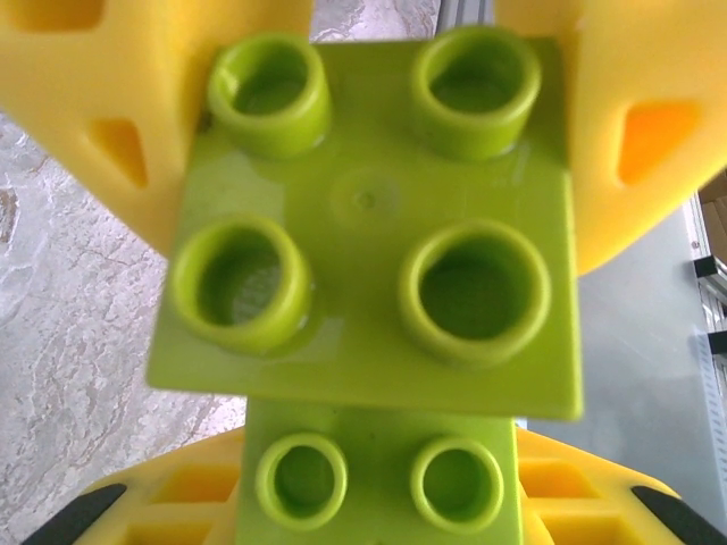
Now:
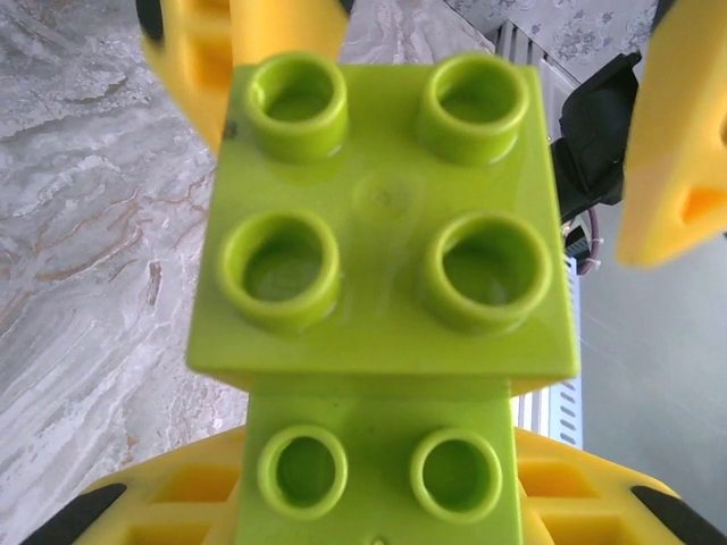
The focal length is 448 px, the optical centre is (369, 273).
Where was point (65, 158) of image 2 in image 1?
out of view
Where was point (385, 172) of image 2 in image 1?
moved
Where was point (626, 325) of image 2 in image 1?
hidden
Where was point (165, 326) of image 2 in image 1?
[24, 269]
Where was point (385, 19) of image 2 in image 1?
out of view
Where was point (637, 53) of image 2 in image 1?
out of view
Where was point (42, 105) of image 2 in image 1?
out of view
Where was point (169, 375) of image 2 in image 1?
[32, 328]
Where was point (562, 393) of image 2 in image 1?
hidden
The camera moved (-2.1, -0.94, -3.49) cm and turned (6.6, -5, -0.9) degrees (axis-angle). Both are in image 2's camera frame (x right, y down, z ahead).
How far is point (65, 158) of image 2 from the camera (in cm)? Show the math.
Same point in image 1: out of view, so can't triangulate
Depth by eye ≈ 23.0 cm
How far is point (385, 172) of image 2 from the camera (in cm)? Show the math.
Same point in image 1: it moved, so can't triangulate
Depth by eye ≈ 4.2 cm
